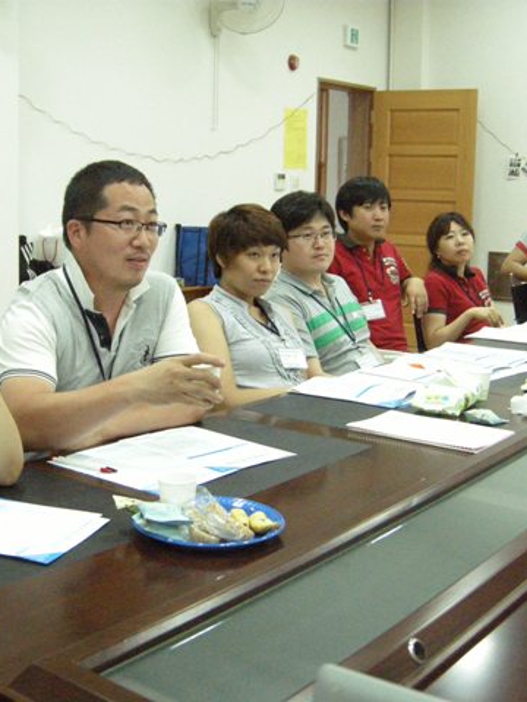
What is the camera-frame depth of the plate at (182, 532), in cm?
147.6
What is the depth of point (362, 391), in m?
2.660
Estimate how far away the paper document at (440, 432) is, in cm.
210.8
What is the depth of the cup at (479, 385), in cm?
245.5
